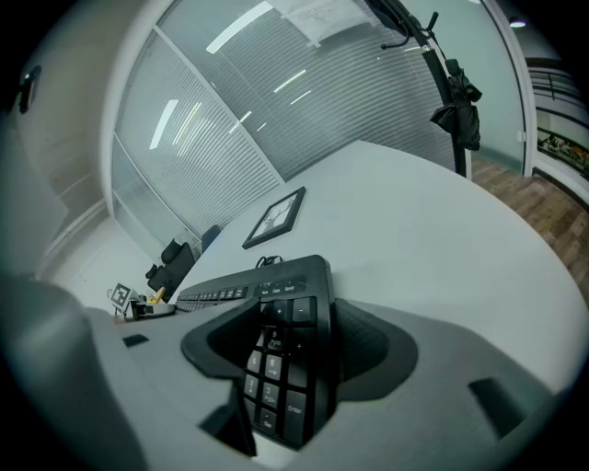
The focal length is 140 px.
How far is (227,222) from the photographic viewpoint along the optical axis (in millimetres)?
1048

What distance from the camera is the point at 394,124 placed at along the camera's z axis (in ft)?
1.575

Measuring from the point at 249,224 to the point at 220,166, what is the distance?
0.540 m

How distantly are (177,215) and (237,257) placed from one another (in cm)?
128.9

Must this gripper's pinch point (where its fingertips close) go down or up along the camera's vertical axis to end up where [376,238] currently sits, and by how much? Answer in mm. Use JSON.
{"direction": "up", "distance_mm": 43}

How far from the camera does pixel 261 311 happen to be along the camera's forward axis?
0.106 m

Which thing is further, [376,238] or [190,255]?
[190,255]

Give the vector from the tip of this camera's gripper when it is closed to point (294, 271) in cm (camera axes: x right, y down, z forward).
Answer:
(0.6, -1.7, 0.8)

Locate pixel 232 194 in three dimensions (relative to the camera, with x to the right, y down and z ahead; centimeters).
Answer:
(-43.3, -24.0, 88.3)

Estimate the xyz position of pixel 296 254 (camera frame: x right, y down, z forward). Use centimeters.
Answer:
(0.2, 3.6, 19.9)

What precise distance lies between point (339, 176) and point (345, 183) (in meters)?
0.069

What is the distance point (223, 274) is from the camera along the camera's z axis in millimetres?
307

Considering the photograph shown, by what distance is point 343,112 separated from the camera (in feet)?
1.666

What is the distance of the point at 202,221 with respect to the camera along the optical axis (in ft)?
3.610

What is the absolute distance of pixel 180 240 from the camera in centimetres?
137.5

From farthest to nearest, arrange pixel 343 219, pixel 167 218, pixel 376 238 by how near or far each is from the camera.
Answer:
1. pixel 167 218
2. pixel 343 219
3. pixel 376 238

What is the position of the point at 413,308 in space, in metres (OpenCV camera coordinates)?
(0.081, 0.054, 0.070)

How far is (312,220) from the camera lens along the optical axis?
9.71 inches

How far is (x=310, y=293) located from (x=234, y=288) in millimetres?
84

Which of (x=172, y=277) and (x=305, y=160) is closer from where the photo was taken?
(x=305, y=160)

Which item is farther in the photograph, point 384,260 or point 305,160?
point 305,160

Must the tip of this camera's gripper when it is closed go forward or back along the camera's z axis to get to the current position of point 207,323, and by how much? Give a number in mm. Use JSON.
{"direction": "back", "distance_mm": 49}

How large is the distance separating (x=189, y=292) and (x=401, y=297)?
275 mm

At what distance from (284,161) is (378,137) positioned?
0.499 meters

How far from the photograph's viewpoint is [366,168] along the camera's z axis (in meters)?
0.269

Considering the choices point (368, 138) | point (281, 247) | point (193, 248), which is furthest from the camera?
point (193, 248)

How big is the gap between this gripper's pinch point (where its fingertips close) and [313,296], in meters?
0.022
